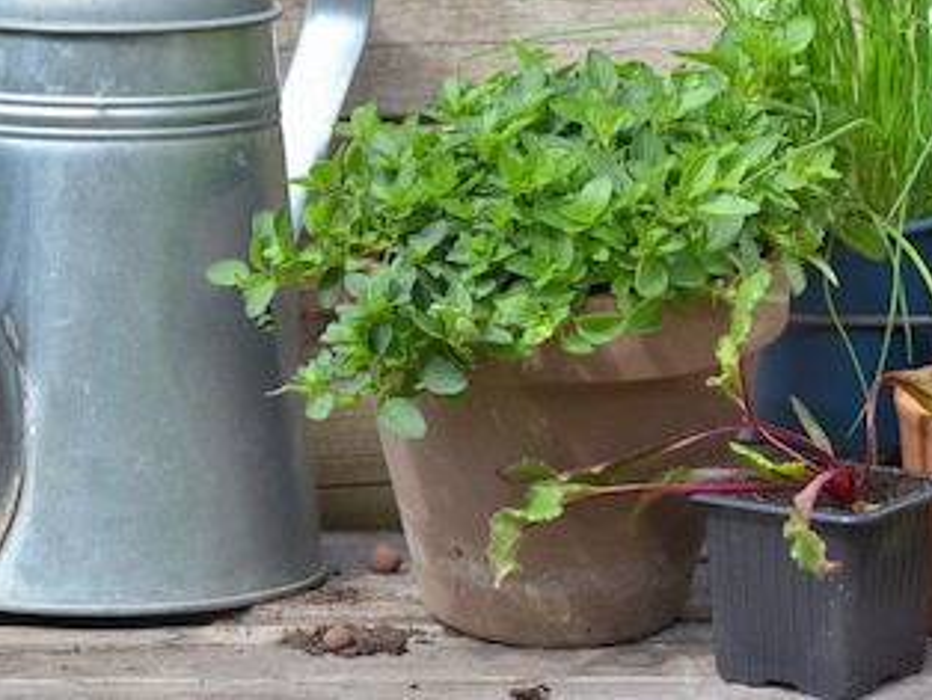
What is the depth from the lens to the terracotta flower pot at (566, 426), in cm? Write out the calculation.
Opposite edges: (377, 431), (705, 428)
Actual size parallel to the image plane: about 13.1 cm
Apparent size = sqrt((705 - 377)^2 + (431 - 428)^2) = 328 px
Focal length: about 6290 px
Depth = focal length * actual size / apparent size = 6290 * 13.1 / 328 = 251.2 cm
